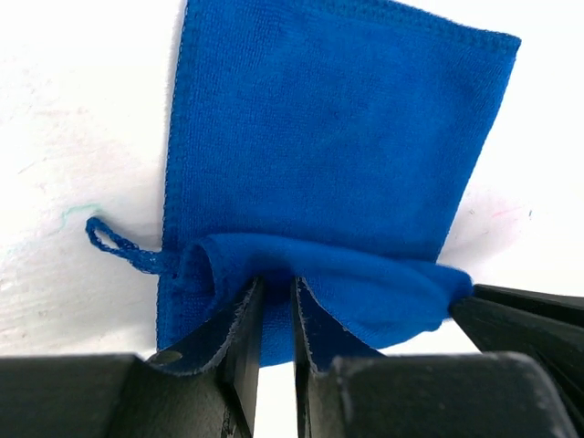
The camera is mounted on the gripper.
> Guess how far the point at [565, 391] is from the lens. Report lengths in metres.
0.140 metres.
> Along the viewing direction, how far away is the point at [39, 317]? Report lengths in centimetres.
12.9 centimetres.
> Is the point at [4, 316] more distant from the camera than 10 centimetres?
Yes.
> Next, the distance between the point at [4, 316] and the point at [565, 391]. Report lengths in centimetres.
21.3 centimetres.
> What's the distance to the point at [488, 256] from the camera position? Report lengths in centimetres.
24.0 centimetres.
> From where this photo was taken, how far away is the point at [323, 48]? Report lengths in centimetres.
12.6 centimetres.
